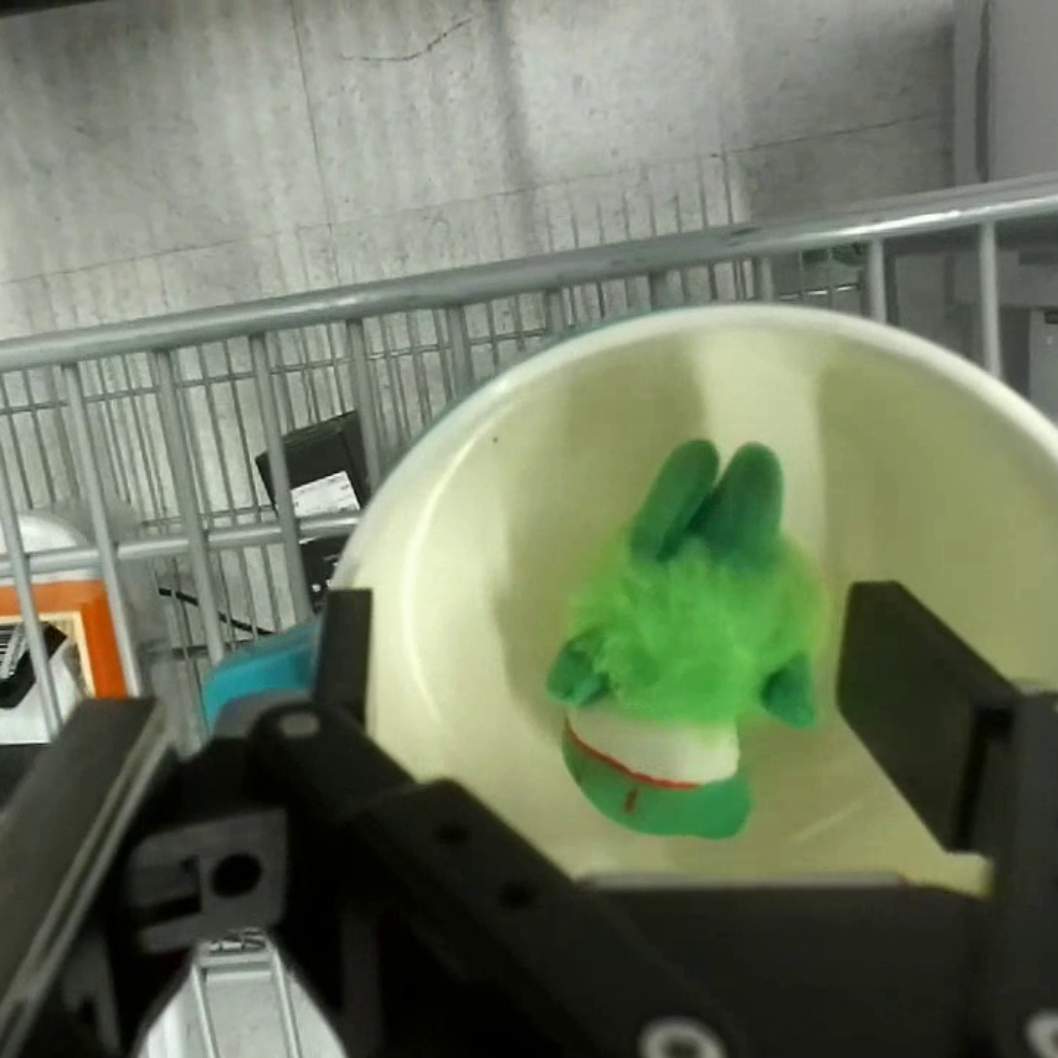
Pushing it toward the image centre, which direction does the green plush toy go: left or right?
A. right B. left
B.
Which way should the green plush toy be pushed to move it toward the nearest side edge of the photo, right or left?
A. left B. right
B.
